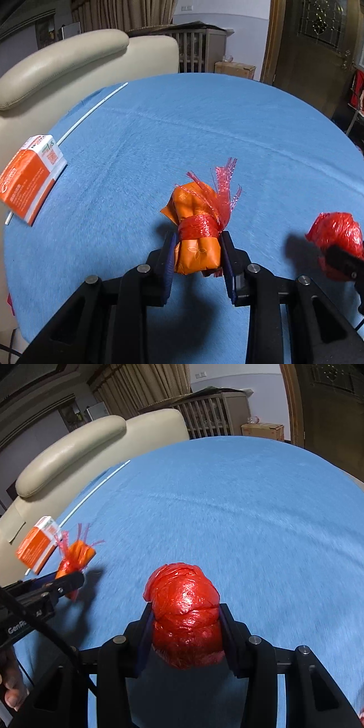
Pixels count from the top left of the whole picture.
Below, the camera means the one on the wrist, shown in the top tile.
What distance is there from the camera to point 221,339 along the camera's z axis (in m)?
0.101

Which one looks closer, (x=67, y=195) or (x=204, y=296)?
(x=204, y=296)

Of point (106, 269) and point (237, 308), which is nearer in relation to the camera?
point (237, 308)

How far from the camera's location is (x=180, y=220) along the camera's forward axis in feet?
0.370

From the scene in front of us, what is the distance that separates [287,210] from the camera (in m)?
0.182

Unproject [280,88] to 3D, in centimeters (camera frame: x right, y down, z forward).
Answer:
(135.7, -137.4, 189.2)

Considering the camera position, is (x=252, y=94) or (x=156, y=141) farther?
(x=252, y=94)

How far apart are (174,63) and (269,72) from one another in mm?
1834

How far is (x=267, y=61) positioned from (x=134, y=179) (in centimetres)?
250.2

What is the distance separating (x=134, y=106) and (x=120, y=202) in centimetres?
28.1

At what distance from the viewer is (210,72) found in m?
1.769

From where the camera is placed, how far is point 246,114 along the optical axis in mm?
336

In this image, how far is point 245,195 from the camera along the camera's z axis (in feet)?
0.659

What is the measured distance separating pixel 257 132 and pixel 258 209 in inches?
6.77

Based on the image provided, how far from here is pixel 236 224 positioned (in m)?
0.177

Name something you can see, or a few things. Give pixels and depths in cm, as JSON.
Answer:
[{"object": "blue table", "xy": [224, 134], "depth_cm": 28.4}, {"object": "thin white rod", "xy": [92, 110], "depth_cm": 39.7}]

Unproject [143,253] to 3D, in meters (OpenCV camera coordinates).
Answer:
(-0.040, 0.072, 0.162)

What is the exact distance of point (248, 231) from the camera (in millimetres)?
170
